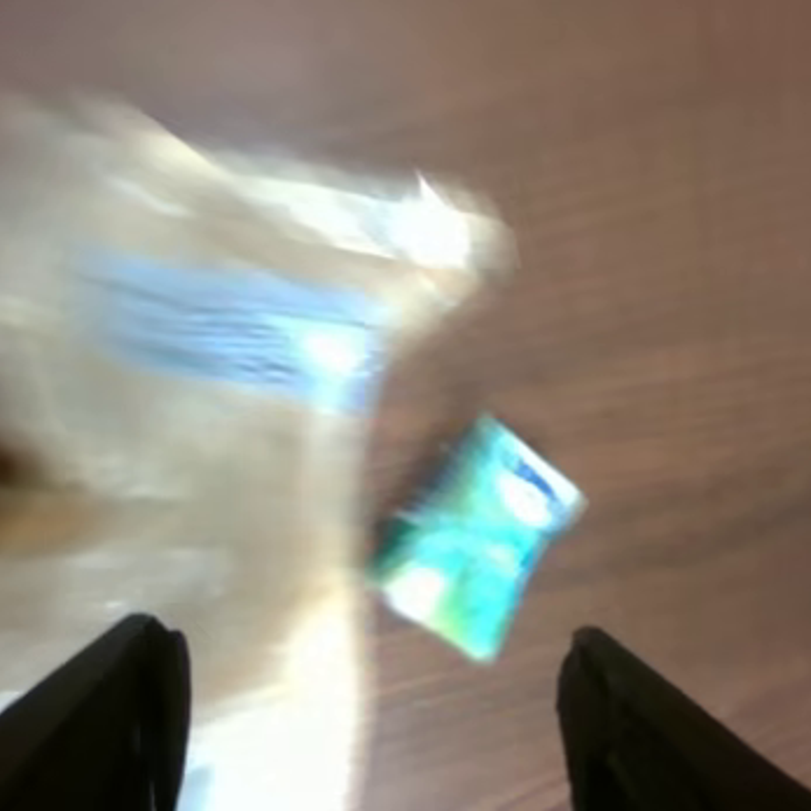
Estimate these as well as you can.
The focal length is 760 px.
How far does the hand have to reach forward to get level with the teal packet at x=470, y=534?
The teal packet at x=470, y=534 is 15.7 cm ahead.
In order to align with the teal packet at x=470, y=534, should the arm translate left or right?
Right, as far as I can tell.
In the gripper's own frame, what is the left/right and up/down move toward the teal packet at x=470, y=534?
It's 3.8 cm to the right and 9.7 cm down.
